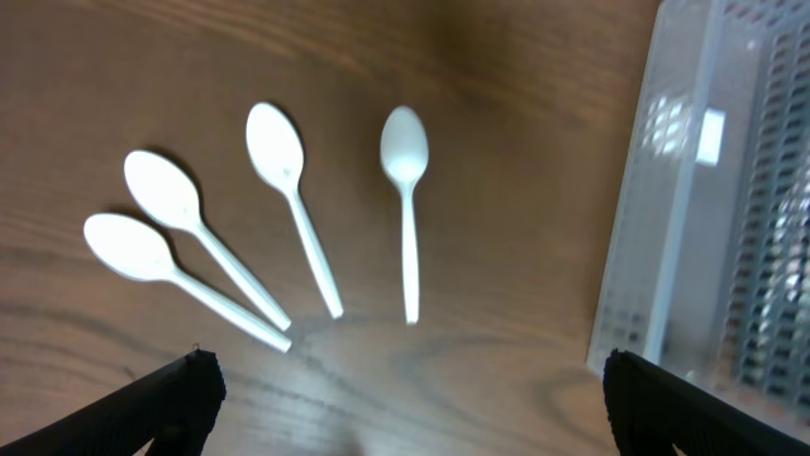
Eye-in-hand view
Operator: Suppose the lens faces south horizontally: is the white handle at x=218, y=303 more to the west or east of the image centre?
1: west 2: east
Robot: 2
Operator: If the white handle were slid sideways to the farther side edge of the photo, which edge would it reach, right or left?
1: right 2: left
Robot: 1
